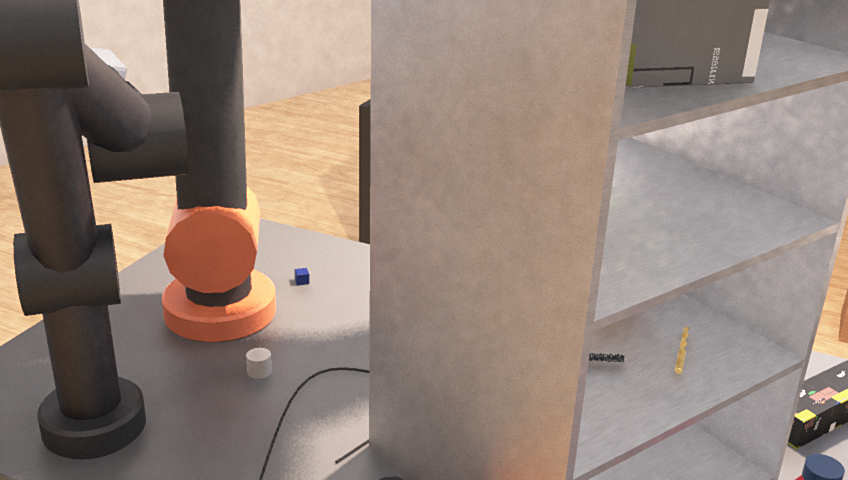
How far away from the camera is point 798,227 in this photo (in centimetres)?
78.4

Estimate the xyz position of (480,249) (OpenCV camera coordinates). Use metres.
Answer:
(0.044, 0.007, 0.713)

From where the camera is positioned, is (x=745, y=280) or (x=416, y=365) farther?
(x=745, y=280)

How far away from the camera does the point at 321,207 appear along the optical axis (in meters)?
3.147

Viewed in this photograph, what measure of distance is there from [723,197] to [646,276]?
7.24 inches

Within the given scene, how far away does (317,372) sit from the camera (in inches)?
42.05

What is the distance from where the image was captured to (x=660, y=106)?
0.616 meters

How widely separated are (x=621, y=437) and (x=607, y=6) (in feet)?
1.193

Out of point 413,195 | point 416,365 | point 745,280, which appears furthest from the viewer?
point 745,280

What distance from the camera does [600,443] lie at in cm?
74.1

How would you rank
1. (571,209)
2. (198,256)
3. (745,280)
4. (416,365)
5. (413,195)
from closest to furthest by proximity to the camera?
(571,209)
(413,195)
(416,365)
(745,280)
(198,256)

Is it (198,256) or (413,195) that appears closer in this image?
(413,195)

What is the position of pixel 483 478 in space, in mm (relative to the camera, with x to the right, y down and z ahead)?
(51, 204, 791)

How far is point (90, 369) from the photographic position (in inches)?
35.65

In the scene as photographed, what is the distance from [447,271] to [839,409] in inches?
20.17

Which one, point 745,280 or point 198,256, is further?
point 198,256

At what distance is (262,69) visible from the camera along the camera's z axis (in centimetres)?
402.7

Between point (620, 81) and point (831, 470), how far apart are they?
394 millimetres

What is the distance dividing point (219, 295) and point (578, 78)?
2.181 ft

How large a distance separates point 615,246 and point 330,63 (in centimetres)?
367.5

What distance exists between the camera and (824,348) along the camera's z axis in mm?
2455

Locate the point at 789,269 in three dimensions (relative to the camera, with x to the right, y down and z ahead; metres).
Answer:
(0.335, 0.027, 0.849)

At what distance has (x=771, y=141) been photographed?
832mm
